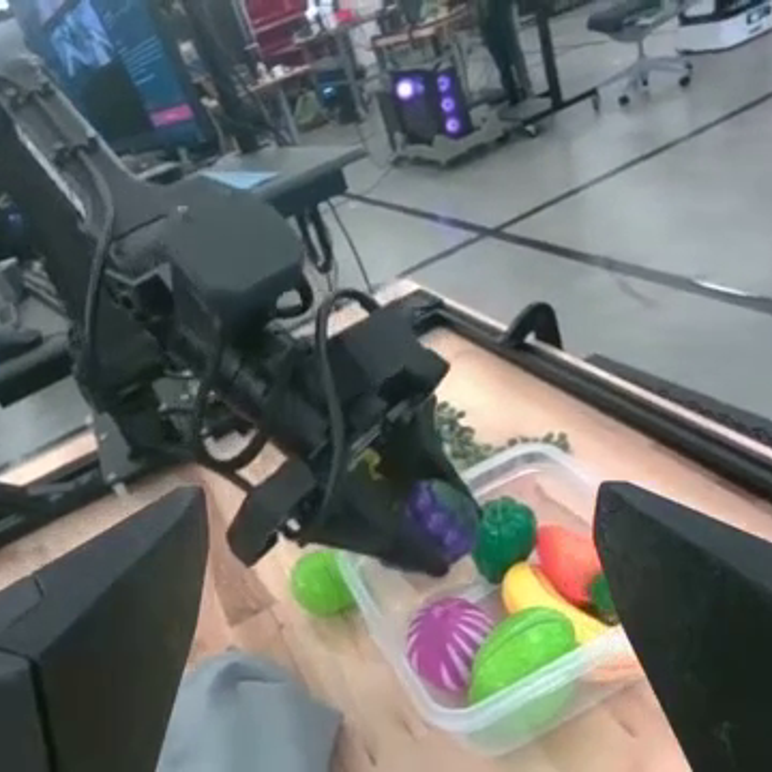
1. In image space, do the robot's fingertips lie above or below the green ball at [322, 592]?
above
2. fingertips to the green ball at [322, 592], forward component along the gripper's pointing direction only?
31.3 centimeters
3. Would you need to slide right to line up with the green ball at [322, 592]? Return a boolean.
false
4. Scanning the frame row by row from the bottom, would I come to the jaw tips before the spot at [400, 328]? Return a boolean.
true
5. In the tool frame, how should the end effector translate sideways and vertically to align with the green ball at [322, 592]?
left by 2.1 centimeters; down by 25.0 centimeters
